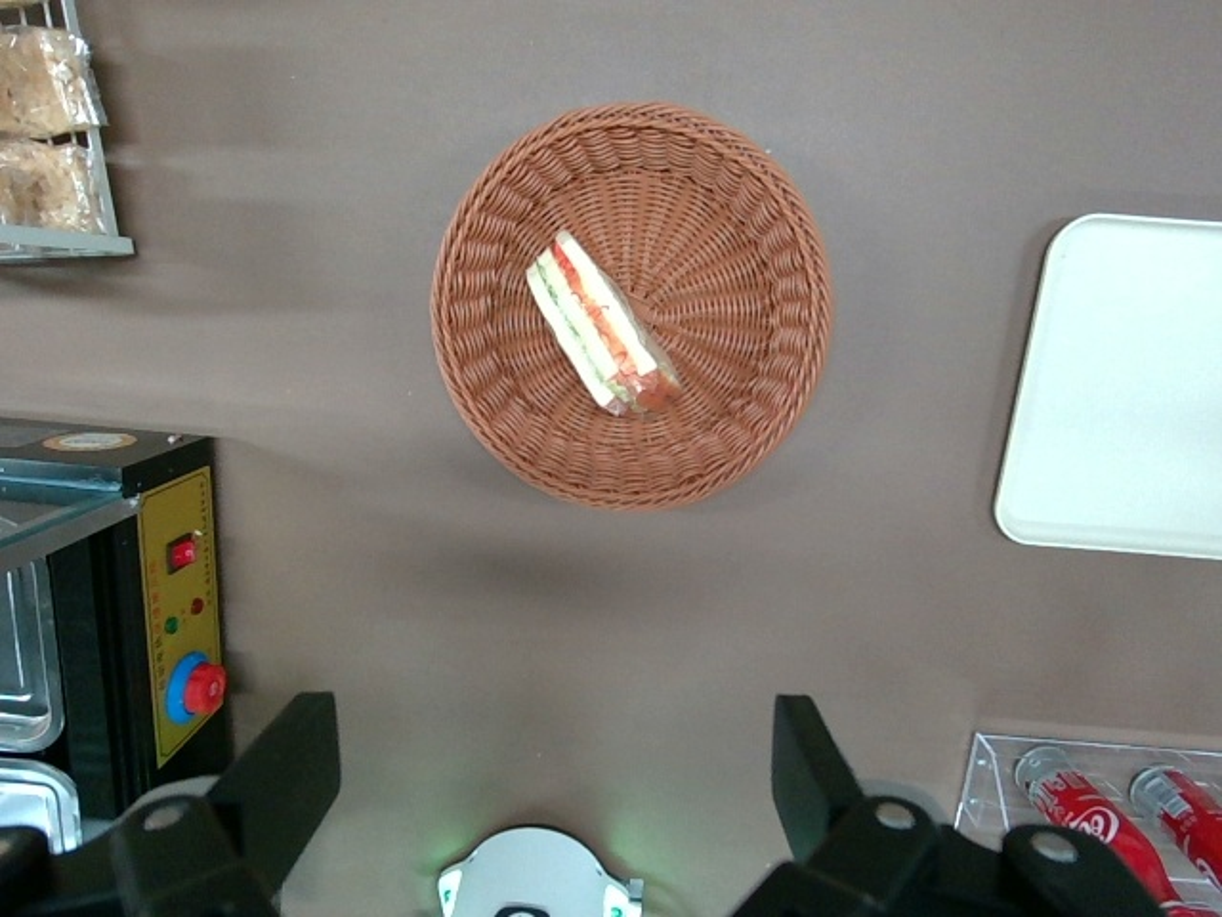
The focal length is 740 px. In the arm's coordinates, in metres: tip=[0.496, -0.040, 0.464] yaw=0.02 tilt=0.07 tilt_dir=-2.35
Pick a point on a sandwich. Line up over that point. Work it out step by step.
Sandwich: at (596, 321)
Spot straight below the gripper: (625, 414)
Error right in the picture ~ -0.016 m
Error up in the picture ~ 0.075 m
Picture right, in the arm's axes = (cos(yaw), sin(yaw)) = (cos(0.02), sin(0.02)) = (1.000, 0.020)
Picture up, in the arm's axes = (-sin(yaw), cos(yaw)) = (-0.020, 1.000)
Move = error right * picture right + error up * picture up = -0.016 * (1.000, 0.020) + 0.075 * (-0.020, 1.000) = (-0.018, 0.075) m
Target = tip + move = (0.496, -0.040) + (-0.018, 0.075) = (0.478, 0.035) m
Length of the move = sqrt((-0.018)**2 + 0.075**2) = 0.077 m
Lined up before the move (within 0.02 m)? 0.077 >= 0.02, so no
